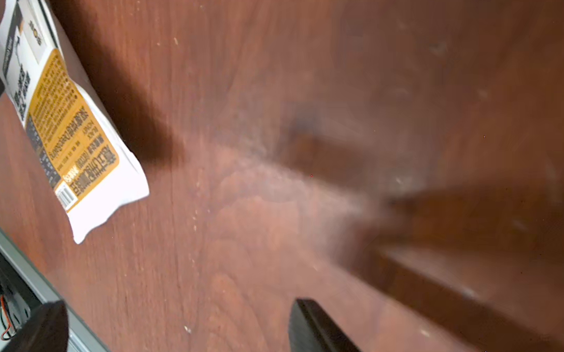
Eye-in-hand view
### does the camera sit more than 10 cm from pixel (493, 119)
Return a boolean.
False

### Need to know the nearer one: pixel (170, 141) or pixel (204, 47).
pixel (204, 47)

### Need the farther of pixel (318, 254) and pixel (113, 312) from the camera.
pixel (113, 312)

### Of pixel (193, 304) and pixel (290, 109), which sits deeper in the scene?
pixel (193, 304)

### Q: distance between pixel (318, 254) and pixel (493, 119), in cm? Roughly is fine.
6

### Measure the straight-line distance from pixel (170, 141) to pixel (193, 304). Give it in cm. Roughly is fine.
8

